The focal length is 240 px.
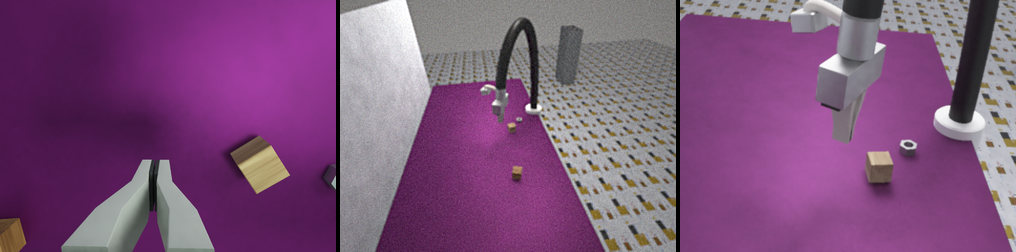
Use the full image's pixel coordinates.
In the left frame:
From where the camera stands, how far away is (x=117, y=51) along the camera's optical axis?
225 mm

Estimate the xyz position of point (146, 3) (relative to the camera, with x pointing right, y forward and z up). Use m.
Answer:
(-0.019, 0.215, 0.111)

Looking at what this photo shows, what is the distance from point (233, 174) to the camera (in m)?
0.247

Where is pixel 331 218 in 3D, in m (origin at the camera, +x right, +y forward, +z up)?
(0.174, 0.252, -0.099)

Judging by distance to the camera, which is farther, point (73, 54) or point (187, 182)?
point (187, 182)

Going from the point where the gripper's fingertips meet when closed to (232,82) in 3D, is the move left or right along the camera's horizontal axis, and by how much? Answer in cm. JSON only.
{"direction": "right", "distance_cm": 6.8}

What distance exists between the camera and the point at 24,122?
24.6cm

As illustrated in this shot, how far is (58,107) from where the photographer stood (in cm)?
24.1

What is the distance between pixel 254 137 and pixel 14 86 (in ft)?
0.804

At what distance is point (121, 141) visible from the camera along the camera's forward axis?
0.805ft

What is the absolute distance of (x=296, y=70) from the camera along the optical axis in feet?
0.723

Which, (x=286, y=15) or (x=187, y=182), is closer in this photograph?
(x=286, y=15)

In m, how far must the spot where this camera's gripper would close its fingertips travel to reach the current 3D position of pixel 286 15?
0.186

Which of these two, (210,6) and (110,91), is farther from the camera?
(110,91)

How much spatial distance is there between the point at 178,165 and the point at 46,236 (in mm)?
178

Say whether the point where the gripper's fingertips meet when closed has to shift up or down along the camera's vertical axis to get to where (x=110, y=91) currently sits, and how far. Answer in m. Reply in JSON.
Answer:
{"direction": "up", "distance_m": 0.064}

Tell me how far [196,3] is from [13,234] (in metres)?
0.305

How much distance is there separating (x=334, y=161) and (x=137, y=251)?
232 mm

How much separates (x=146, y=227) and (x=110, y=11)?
22.5cm

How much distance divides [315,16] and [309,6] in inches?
0.42

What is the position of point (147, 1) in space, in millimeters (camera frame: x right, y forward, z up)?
(-19, 214, 112)

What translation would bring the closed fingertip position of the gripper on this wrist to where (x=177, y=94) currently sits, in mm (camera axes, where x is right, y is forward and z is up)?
(16, 96, 60)

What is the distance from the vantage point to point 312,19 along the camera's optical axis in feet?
0.690

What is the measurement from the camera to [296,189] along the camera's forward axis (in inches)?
9.70

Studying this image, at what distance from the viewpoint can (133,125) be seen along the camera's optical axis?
24.1cm
